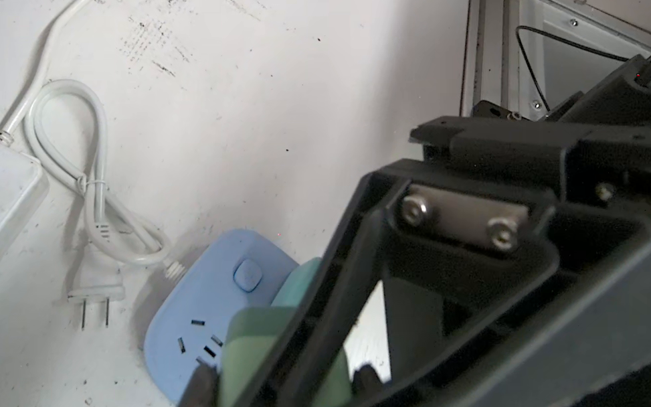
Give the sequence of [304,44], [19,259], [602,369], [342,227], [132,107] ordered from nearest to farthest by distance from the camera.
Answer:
[602,369]
[342,227]
[19,259]
[132,107]
[304,44]

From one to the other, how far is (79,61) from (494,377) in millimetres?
348

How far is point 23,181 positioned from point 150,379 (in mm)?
131

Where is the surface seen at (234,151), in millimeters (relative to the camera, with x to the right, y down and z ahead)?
(-70, -38, 338)

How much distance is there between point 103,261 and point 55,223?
0.039 m

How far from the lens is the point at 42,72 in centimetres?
30.1

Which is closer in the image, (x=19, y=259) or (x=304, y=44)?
(x=19, y=259)

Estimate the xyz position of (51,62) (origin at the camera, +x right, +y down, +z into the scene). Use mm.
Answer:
(-206, -99, 310)

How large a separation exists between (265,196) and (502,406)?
27.1cm

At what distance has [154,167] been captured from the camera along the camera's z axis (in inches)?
12.31

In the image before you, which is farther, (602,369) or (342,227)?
(342,227)

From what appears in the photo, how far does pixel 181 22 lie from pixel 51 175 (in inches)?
6.30

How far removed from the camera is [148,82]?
33.3cm

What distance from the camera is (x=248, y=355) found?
0.089 metres

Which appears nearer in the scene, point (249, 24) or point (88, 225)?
point (88, 225)

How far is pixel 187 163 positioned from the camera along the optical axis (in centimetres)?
32.2

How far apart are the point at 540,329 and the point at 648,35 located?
2.166 feet

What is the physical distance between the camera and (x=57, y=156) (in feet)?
0.945

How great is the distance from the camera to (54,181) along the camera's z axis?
28.5 centimetres

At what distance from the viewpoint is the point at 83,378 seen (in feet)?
0.852

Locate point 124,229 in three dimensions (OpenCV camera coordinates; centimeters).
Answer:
(-13.3, 1.5, 29.1)

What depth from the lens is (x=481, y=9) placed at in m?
0.495

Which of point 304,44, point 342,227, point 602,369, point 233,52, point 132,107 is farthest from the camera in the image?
point 304,44
